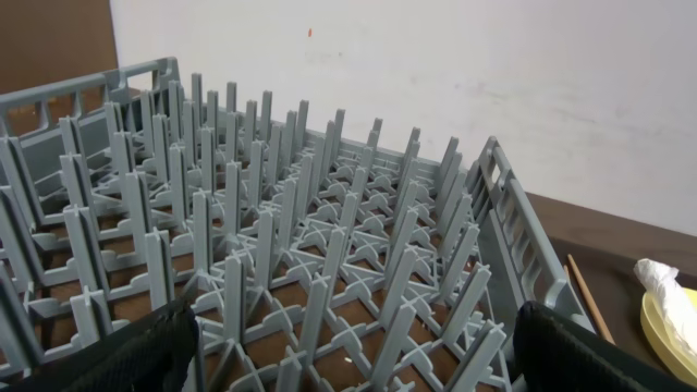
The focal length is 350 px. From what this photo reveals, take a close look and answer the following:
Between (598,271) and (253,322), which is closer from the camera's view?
(253,322)

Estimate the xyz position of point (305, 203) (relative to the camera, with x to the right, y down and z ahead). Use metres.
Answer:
(-0.049, 0.007, 0.378)

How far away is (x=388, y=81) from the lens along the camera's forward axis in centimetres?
56.5

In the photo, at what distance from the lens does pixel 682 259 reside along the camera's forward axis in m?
0.507

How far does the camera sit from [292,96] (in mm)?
607

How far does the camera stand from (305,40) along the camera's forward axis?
1.845ft

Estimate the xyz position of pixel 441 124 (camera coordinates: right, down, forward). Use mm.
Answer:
(148, -118, 580)

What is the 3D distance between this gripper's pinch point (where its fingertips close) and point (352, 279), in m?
0.234

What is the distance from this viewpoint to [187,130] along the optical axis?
44.6 cm

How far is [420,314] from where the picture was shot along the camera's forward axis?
30.7cm

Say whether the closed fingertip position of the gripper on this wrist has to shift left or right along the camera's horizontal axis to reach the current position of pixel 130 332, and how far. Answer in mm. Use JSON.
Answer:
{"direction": "left", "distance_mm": 44}

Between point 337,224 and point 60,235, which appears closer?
point 60,235

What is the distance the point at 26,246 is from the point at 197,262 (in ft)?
0.374

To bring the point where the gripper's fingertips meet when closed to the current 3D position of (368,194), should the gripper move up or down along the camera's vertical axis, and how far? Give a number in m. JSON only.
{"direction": "up", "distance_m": 0.036}

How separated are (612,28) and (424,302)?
1.528 feet

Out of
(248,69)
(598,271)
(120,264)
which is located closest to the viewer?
(120,264)

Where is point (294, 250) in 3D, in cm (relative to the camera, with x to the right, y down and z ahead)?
(-5.4, 5.2, 34.0)

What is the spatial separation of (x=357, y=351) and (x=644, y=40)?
1.816 ft

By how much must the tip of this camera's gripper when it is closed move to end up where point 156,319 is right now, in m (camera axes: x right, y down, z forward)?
(-0.043, -0.006, -0.016)

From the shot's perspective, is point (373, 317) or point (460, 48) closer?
point (373, 317)

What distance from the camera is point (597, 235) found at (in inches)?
20.46

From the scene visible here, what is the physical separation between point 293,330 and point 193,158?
0.896 ft

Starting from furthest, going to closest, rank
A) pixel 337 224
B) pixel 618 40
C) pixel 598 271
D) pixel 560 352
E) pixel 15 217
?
pixel 618 40 > pixel 598 271 > pixel 337 224 > pixel 15 217 > pixel 560 352

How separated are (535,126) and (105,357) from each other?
608 millimetres

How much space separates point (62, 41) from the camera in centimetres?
53.4

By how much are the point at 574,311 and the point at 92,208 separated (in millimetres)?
379

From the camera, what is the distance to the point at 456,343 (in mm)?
284
